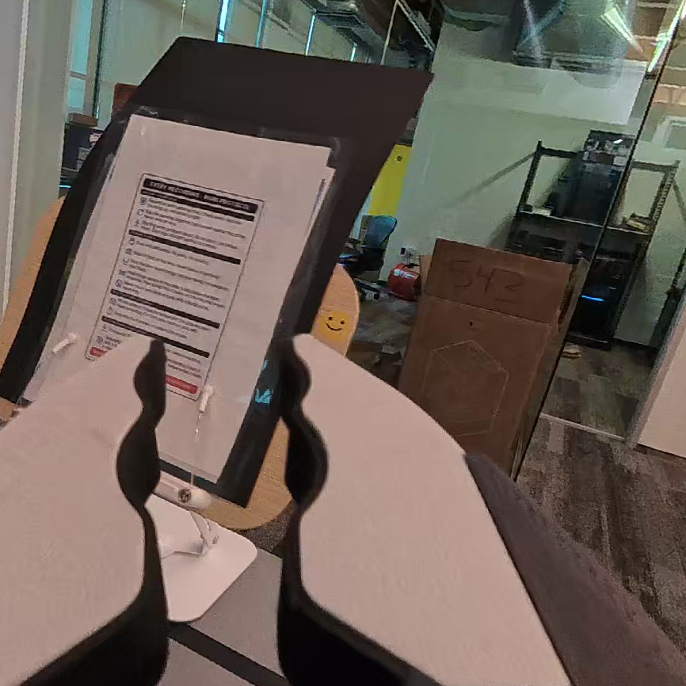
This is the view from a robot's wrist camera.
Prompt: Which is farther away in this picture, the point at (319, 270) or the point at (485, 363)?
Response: The point at (485, 363) is the more distant one.

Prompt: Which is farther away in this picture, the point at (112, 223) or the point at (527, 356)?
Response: The point at (527, 356) is the more distant one.

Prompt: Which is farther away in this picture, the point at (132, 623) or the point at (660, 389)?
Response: The point at (660, 389) is the more distant one.

